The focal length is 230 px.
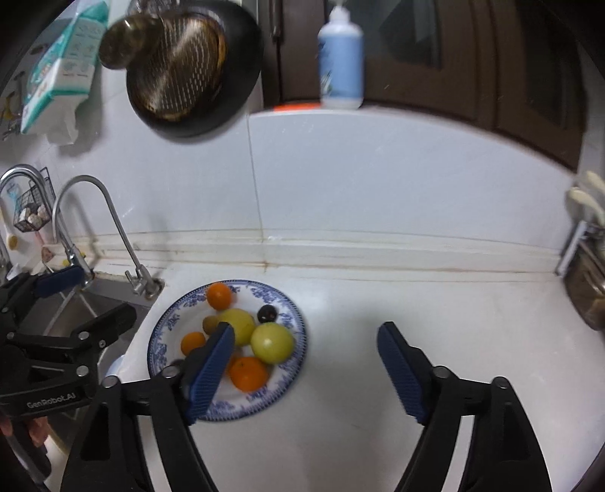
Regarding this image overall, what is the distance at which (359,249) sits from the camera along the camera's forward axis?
36.7 centimetres

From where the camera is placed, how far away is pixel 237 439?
18.1 centimetres

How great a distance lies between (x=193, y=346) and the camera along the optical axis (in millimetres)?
245

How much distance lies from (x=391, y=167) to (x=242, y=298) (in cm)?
28.6

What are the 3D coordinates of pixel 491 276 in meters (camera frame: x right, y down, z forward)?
(0.364, 0.031, 0.350)

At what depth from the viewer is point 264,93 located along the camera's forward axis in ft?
0.957

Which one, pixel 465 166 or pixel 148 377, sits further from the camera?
pixel 465 166

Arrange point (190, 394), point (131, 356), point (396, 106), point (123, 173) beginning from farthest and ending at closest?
point (123, 173), point (396, 106), point (131, 356), point (190, 394)

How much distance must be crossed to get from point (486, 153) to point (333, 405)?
0.400m

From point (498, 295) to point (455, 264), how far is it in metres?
0.107

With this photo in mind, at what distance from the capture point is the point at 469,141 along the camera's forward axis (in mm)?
243

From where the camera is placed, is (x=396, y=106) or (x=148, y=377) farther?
(x=396, y=106)

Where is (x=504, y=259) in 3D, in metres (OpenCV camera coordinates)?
(0.396, -0.002, 0.338)

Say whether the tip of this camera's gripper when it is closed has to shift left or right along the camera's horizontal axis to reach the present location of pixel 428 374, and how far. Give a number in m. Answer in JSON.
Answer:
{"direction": "right", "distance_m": 0.045}

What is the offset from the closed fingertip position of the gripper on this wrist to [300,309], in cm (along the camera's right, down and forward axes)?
(-1.0, 3.3, 19.5)

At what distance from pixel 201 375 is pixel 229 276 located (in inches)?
12.79

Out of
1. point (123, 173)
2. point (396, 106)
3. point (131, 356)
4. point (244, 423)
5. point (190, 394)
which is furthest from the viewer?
point (123, 173)

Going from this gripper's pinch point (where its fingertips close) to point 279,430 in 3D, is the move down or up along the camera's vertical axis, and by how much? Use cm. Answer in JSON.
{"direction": "down", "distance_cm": 13.8}

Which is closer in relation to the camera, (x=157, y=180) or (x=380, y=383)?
(x=380, y=383)

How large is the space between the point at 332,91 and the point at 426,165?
0.165 meters

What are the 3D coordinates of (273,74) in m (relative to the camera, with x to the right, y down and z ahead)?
(-0.050, -0.286, 0.273)

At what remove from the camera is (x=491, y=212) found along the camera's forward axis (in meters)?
0.302

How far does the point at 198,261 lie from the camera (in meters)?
0.417

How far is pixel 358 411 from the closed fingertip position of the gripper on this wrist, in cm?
15.6

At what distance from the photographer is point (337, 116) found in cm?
25.6

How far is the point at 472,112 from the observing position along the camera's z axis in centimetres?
25.9

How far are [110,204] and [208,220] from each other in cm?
17.8
